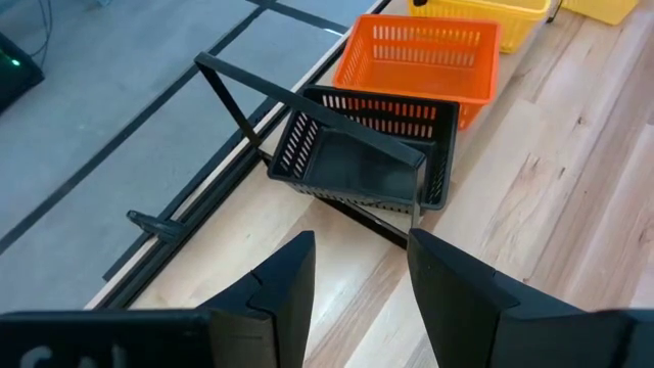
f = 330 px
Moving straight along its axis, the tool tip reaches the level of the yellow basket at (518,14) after 299 mm.
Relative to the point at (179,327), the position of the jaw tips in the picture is higher.
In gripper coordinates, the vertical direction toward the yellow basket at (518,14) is up.
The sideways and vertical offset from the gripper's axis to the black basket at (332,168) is 9 mm left and 50 mm down.
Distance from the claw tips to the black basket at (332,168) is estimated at 260 mm.
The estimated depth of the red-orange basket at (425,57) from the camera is 401 mm.
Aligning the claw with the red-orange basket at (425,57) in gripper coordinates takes 105 mm right and 67 mm up.
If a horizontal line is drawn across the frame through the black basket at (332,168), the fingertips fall below it.
